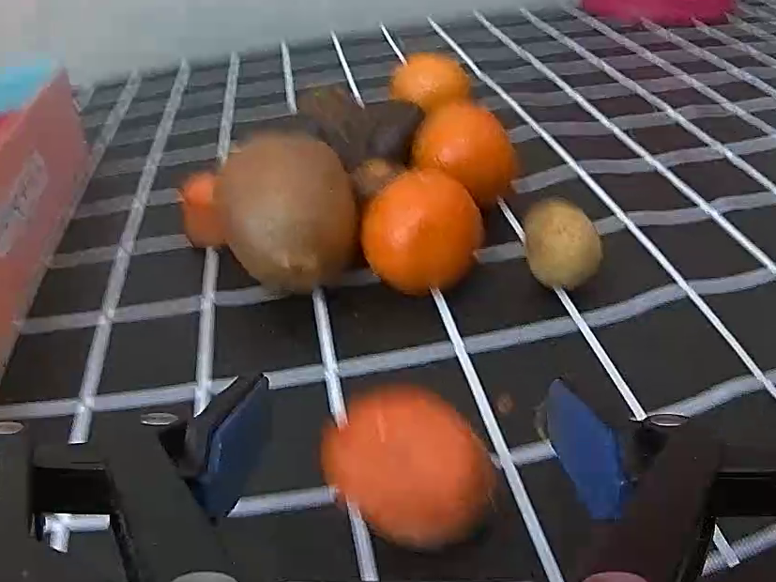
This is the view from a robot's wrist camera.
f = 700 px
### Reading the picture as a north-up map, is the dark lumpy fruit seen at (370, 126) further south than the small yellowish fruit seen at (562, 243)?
No

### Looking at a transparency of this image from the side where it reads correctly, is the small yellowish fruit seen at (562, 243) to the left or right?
Right

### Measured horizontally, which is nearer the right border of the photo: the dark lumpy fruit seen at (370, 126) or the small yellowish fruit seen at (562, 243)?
The small yellowish fruit

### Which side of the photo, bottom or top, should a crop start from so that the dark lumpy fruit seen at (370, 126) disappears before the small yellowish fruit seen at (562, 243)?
Top

